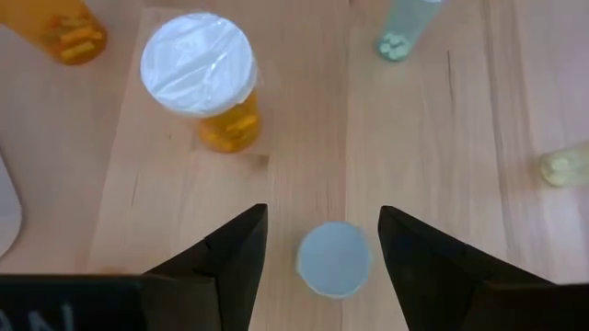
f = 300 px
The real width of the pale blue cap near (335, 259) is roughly 27 millimeters.
